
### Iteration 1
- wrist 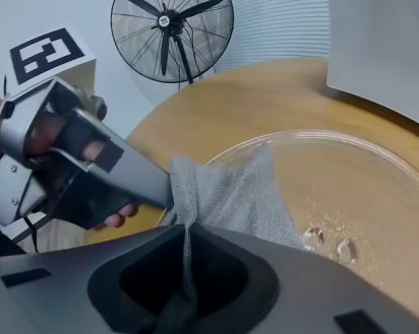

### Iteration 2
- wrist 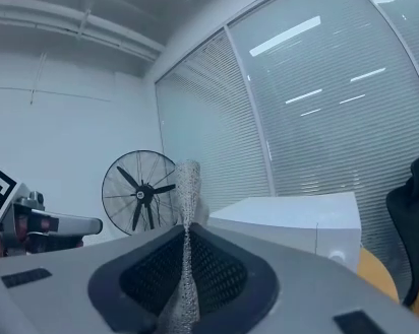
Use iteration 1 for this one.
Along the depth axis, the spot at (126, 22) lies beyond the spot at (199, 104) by 10.8 in.
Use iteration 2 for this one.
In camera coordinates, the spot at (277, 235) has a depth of 14.2 in.
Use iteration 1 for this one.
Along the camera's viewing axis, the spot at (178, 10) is 23.6 in out.
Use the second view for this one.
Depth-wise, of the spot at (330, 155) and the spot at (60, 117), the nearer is the spot at (330, 155).
